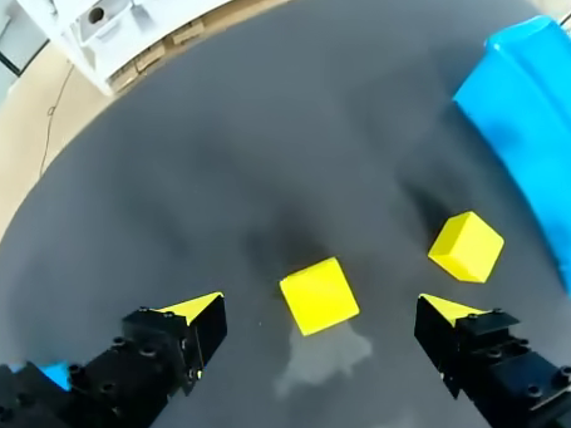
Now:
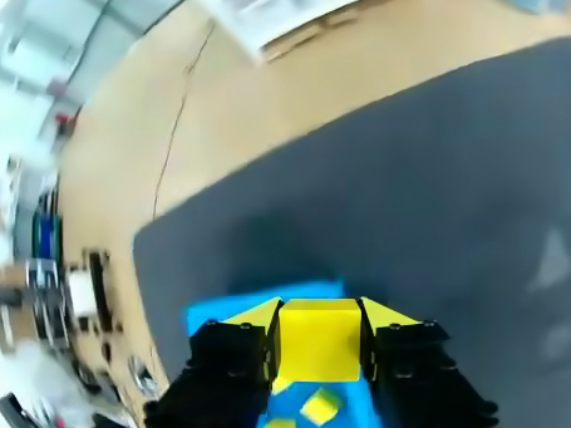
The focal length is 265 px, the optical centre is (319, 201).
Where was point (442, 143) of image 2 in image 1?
[114, 175]
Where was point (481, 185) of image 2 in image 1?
[157, 227]
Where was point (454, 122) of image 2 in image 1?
[133, 138]
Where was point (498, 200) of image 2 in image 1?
[185, 247]
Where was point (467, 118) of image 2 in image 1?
[150, 127]
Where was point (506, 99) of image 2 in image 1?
[218, 77]
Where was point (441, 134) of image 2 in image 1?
[114, 162]
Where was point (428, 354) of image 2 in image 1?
on the gripper
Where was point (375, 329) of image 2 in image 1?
on the gripper
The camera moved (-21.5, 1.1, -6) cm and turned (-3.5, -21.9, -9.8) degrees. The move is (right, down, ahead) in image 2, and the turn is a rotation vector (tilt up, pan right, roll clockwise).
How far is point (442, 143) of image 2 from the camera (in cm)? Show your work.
Match in image 1: (114, 175)
Lens distortion: too large to triangulate
Depth by eye ~ 26.2 cm
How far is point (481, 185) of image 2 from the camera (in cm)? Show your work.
Match in image 1: (157, 227)
Lens distortion: too large to triangulate
Depth by eye ~ 24.2 cm
